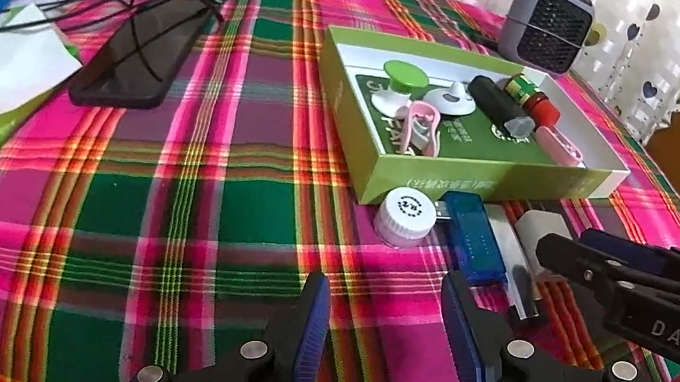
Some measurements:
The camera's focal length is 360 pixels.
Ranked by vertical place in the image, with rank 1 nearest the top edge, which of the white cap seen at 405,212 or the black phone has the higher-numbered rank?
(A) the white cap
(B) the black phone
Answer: (A)
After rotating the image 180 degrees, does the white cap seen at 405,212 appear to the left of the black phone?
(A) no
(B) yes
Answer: (B)
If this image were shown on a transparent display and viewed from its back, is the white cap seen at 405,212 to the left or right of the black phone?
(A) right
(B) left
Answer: (B)
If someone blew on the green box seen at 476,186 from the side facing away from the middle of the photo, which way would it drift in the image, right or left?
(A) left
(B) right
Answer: (A)
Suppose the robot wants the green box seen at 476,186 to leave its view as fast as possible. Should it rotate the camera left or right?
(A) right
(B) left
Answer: (B)
